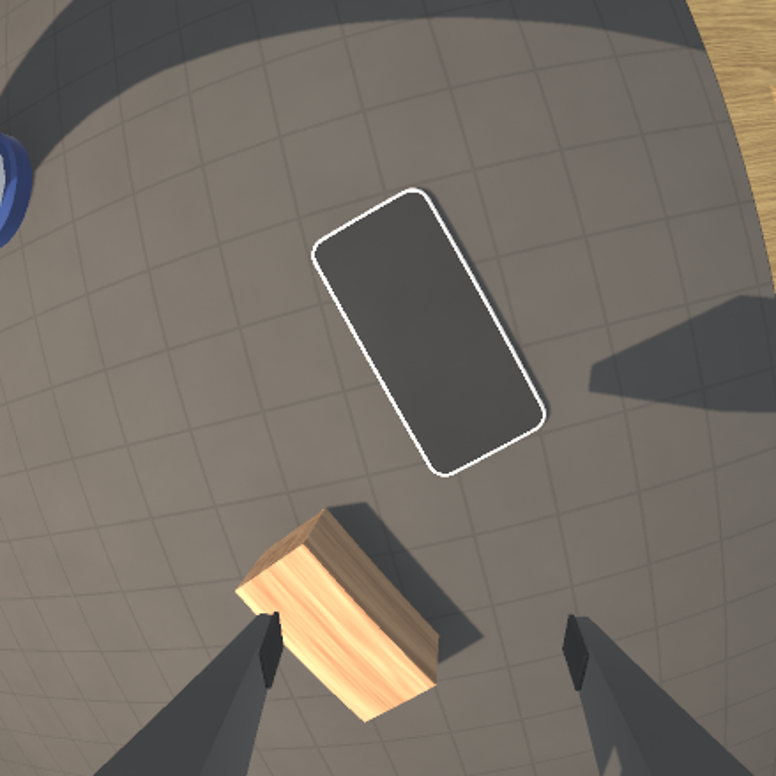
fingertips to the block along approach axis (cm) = 13.3
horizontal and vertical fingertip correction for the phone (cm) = right 0.4, up 4.0
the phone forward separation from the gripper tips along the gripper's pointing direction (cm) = 19.3
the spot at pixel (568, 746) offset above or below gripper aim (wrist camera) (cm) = down 26.0
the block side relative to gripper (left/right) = left
